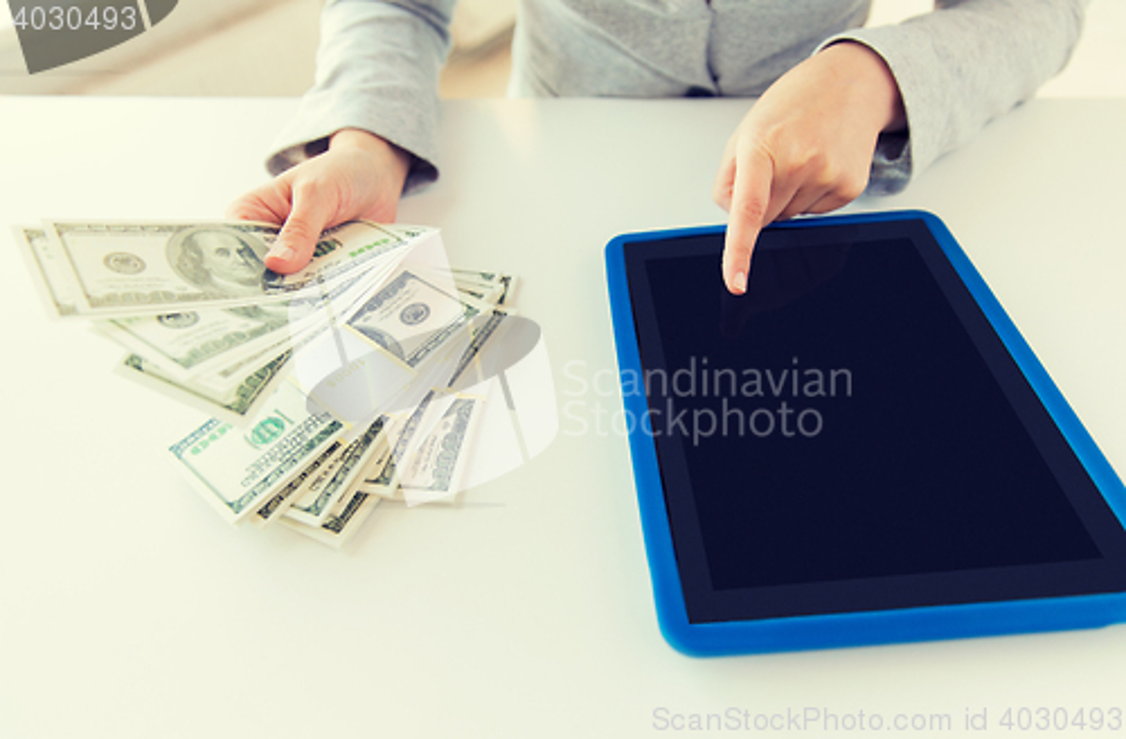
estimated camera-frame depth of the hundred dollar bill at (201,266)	30 cm
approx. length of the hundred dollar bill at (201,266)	15 cm
